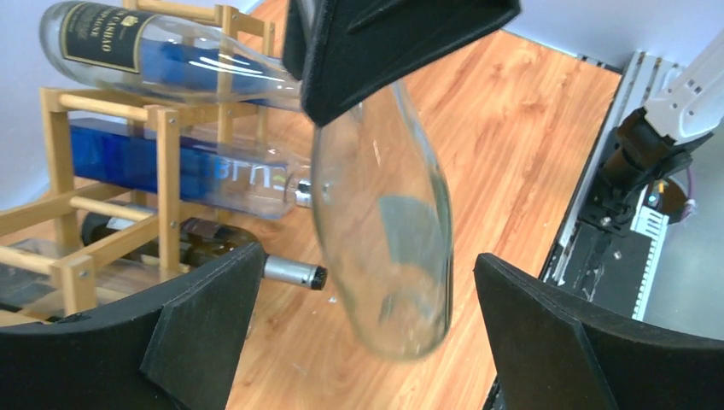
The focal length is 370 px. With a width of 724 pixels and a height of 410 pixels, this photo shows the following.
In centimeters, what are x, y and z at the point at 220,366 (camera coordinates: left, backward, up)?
(4.5, -11.1, -4.8)

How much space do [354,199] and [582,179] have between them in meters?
0.541

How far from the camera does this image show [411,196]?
0.169 metres

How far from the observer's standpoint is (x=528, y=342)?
97 millimetres

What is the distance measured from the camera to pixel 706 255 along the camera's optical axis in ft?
1.713

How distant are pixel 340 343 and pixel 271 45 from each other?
40.9 cm

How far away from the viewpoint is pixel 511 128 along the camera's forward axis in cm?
62.4

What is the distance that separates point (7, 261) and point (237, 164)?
20.7cm

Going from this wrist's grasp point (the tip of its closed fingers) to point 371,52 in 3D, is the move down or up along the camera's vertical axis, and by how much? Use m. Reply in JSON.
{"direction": "up", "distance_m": 0.073}

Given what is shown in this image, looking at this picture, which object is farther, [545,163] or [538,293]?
[545,163]

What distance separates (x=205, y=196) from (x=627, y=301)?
1.813 feet

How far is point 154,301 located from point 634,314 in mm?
579

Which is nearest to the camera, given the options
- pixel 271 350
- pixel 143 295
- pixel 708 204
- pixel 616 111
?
pixel 143 295

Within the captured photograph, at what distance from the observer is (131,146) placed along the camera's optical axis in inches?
15.65

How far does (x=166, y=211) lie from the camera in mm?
358

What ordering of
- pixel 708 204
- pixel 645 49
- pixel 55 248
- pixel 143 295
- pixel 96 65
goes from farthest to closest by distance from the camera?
pixel 645 49 > pixel 708 204 > pixel 55 248 > pixel 96 65 > pixel 143 295

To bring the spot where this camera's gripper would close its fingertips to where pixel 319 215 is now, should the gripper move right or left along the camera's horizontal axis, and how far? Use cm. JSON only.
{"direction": "left", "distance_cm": 2.2}

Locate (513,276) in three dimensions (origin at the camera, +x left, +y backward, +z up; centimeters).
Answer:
(-4.4, -11.1, -2.0)

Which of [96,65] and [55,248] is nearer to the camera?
[96,65]

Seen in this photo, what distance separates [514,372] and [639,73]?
79.8 cm

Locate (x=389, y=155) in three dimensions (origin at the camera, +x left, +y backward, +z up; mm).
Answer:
(-9, -161, 23)

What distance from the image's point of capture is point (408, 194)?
16.8 cm

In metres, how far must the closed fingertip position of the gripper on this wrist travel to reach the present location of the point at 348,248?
0.031

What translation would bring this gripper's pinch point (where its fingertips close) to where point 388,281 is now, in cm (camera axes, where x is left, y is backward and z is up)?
(-1.1, -4.2, -1.9)

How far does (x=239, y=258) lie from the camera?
12.5cm

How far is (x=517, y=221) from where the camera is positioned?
0.547 m

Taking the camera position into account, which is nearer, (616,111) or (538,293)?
(538,293)
